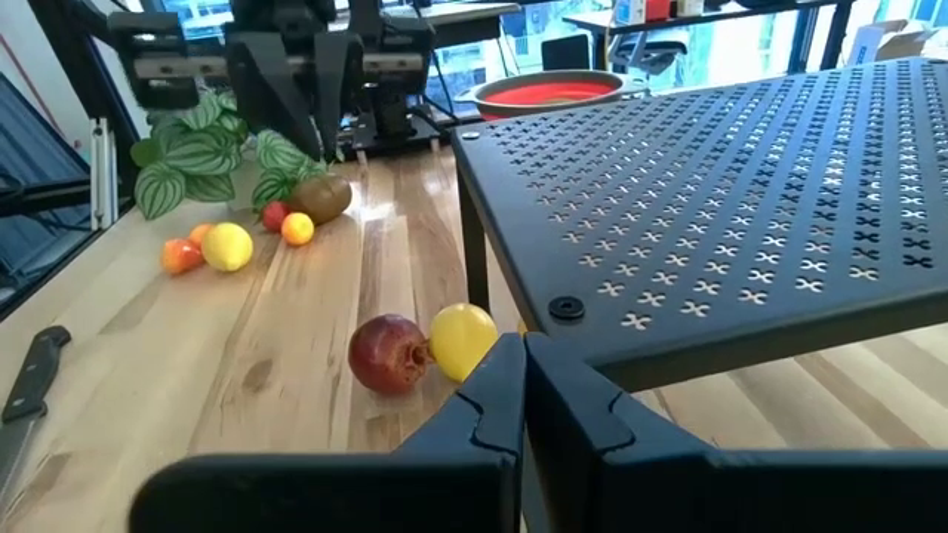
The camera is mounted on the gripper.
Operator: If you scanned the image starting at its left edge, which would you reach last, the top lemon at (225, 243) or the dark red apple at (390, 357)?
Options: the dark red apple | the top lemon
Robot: the dark red apple
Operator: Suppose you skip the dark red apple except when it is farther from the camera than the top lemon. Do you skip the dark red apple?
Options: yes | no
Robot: yes
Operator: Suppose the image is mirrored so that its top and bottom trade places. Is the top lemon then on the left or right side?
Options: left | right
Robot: left
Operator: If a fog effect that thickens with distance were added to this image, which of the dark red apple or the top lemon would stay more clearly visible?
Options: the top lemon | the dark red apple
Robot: the dark red apple
